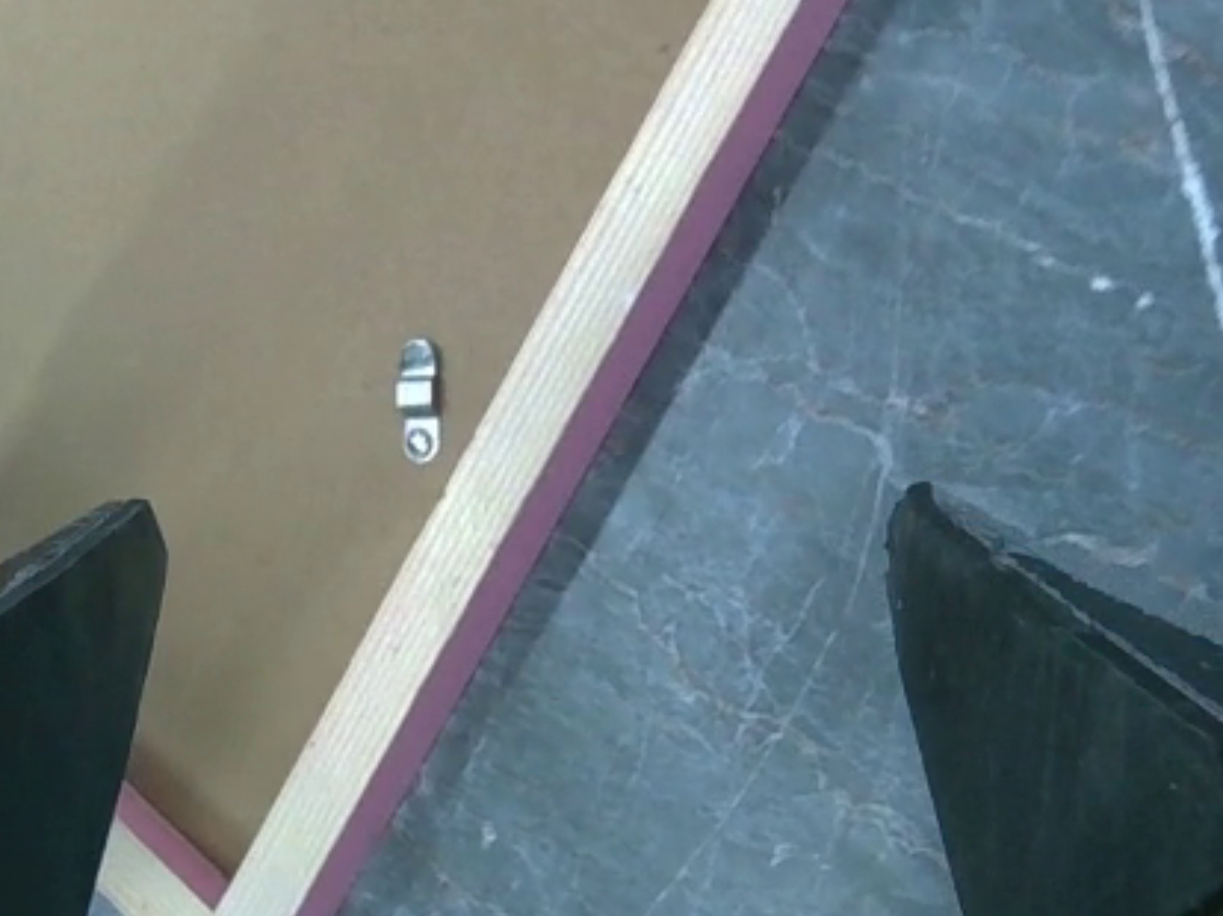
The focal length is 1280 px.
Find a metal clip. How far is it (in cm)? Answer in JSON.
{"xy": [415, 394], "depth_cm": 25.2}
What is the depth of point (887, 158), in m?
0.226
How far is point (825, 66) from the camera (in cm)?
23.2
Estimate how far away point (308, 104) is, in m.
0.271
